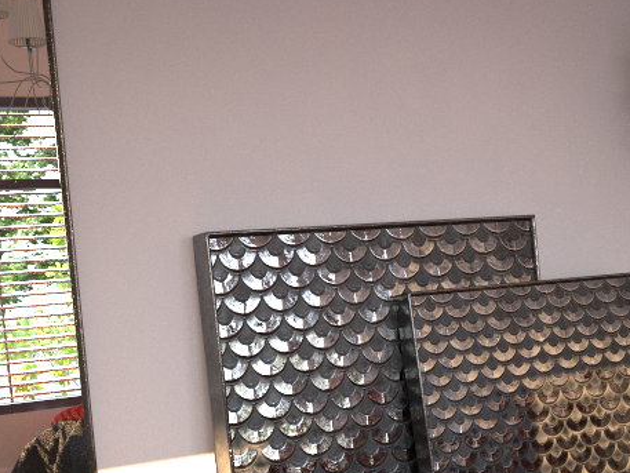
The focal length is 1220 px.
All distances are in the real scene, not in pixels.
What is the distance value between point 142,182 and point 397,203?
892 mm

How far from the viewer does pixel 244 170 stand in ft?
12.6

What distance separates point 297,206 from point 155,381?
0.73m

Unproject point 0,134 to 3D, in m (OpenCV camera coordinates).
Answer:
(-0.87, -0.28, 3.49)

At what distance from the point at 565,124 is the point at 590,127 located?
0.12 meters

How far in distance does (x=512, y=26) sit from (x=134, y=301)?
5.57 ft

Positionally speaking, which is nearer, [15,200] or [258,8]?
[15,200]

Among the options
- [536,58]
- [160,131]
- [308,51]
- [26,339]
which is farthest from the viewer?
[536,58]

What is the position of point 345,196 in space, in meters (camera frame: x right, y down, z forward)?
(0.10, -0.13, 4.02)

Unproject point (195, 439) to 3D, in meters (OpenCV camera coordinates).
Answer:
(-0.37, 0.62, 3.71)

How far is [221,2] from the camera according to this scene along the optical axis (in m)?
3.85

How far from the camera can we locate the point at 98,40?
3652 millimetres

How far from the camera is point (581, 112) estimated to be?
451 cm

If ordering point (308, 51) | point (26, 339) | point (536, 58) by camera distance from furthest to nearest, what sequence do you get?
point (536, 58) → point (308, 51) → point (26, 339)

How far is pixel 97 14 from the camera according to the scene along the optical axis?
3656 millimetres

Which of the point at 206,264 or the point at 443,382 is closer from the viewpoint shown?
the point at 206,264

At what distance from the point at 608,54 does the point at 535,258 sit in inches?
34.4

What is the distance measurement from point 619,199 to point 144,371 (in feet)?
6.48

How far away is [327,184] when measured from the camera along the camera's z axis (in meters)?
3.99

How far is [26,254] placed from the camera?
11.5ft

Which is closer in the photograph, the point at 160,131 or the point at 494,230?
the point at 160,131

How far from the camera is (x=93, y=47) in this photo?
143 inches

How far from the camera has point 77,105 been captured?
361 cm
